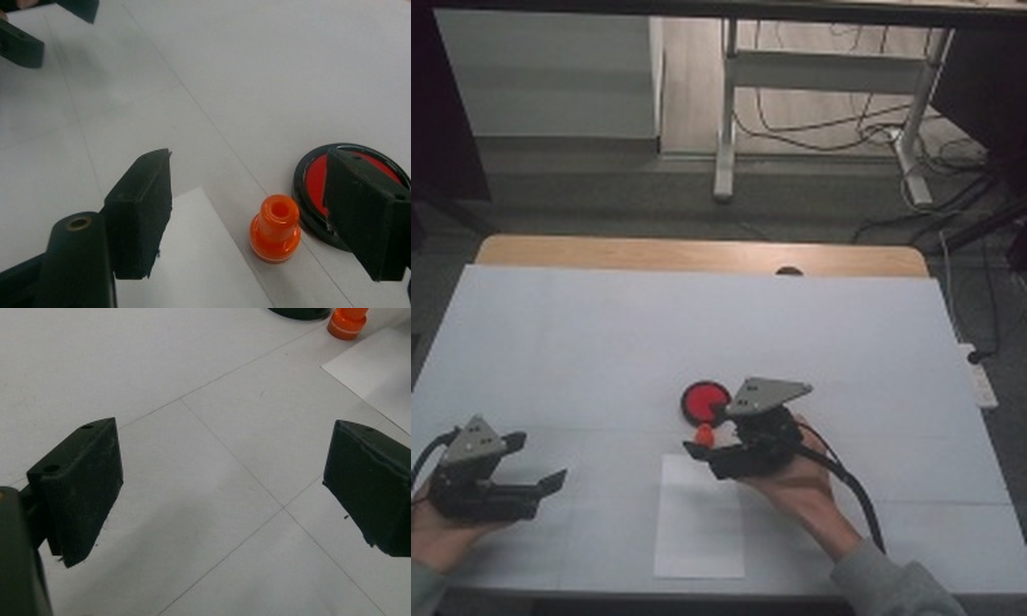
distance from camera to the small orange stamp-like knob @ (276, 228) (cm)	12.4
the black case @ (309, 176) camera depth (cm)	16.4
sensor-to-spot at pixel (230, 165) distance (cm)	19.1
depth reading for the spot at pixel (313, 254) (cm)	14.8
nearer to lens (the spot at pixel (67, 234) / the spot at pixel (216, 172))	spot at pixel (67, 234)
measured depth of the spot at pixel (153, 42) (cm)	29.9
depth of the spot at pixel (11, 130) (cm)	23.3
